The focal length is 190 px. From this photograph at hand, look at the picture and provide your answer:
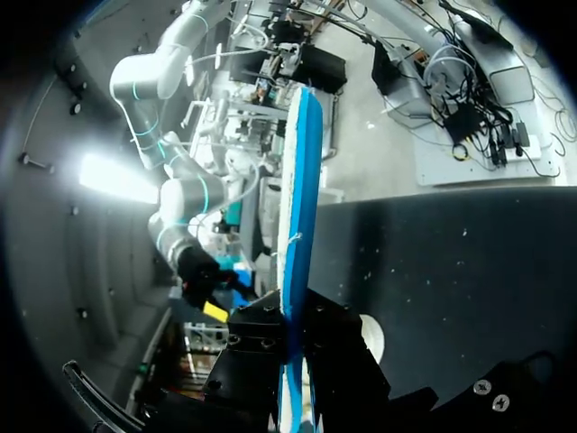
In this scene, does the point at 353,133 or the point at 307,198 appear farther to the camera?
the point at 353,133

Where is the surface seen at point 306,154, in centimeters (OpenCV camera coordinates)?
(0.5, -2.6, 7.0)

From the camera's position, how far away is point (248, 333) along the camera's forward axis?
7.3cm

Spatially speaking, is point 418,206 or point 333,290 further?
point 333,290

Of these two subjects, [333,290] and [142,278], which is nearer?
[333,290]

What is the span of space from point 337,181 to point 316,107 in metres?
1.698

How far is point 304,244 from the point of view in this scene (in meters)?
0.078

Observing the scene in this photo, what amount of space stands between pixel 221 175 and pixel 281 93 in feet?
7.020

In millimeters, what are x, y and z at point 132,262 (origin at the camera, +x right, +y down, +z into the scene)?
(-3621, 912, 3039)

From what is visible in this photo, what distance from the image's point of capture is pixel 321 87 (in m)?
1.699

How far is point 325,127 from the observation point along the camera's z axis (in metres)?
1.767

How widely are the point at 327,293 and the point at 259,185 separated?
109.9cm

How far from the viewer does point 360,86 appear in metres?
1.365

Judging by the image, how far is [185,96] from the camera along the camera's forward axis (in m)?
3.680

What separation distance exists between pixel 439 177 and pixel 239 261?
190.3cm

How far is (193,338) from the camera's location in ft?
10.671

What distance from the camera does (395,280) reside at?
0.202 metres
